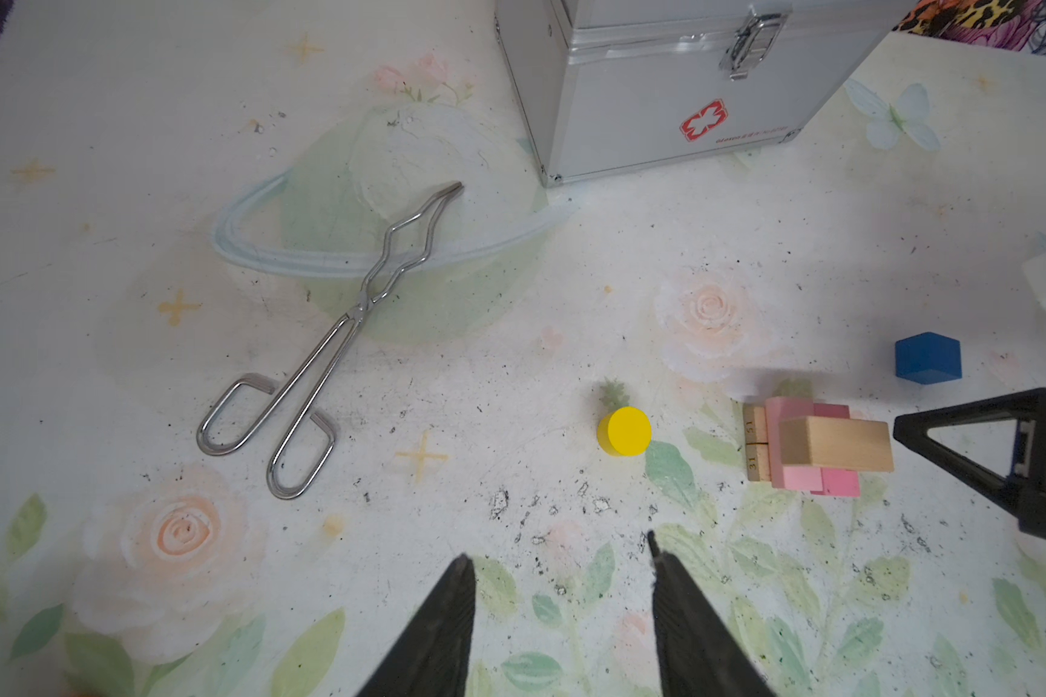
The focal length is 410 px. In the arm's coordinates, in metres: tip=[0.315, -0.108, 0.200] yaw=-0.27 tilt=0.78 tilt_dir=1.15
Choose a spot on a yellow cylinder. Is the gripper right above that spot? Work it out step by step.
Yellow cylinder: pixel (624, 430)
Spot straight below the gripper: (520, 519)
Offset right in the image: about 0.064 m
Offset up in the image: about 0.053 m
Image right, in the arm's axes = (cos(yaw), sin(yaw)) = (cos(-0.27), sin(-0.27)) = (0.964, -0.267)
Image up, in the arm's axes = (-sin(yaw), cos(yaw)) = (0.267, 0.964)
Move = offset right * image right + offset up * image up = 0.064 * (0.964, -0.267) + 0.053 * (0.267, 0.964) = (0.076, 0.034) m
Goal = tip + move = (0.315, -0.108) + (0.076, 0.034) = (0.391, -0.074) m
Distance to move = sqrt(0.076^2 + 0.034^2) = 0.083 m
Lined up (within 0.02 m)? 0.083 >= 0.02, so no
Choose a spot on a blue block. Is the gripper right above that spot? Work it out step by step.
Blue block: pixel (930, 359)
Spot straight below the gripper: (520, 519)
Offset right in the image: about 0.317 m
Offset up in the image: about 0.108 m
Image right, in the arm's axes = (cos(yaw), sin(yaw)) = (cos(-0.27), sin(-0.27)) = (0.964, -0.267)
Image up, in the arm's axes = (-sin(yaw), cos(yaw)) = (0.267, 0.964)
Move = offset right * image right + offset up * image up = 0.317 * (0.964, -0.267) + 0.108 * (0.267, 0.964) = (0.334, 0.019) m
Goal = tip + move = (0.315, -0.108) + (0.334, 0.019) = (0.649, -0.089) m
Distance to move = sqrt(0.334^2 + 0.019^2) = 0.335 m
Lined up (within 0.02 m)? 0.335 >= 0.02, so no
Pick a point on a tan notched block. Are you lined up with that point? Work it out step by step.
Tan notched block: pixel (833, 443)
Spot straight below the gripper: (520, 519)
Offset right in the image: about 0.191 m
Offset up in the image: about 0.044 m
Image right, in the arm's axes = (cos(yaw), sin(yaw)) = (cos(-0.27), sin(-0.27)) = (0.964, -0.267)
Image up, in the arm's axes = (-sin(yaw), cos(yaw)) = (0.267, 0.964)
Move = offset right * image right + offset up * image up = 0.191 * (0.964, -0.267) + 0.044 * (0.267, 0.964) = (0.196, -0.009) m
Goal = tip + move = (0.315, -0.108) + (0.196, -0.009) = (0.511, -0.117) m
Distance to move = sqrt(0.196^2 + (-0.009)^2) = 0.196 m
Lined up (within 0.02 m)? 0.196 >= 0.02, so no
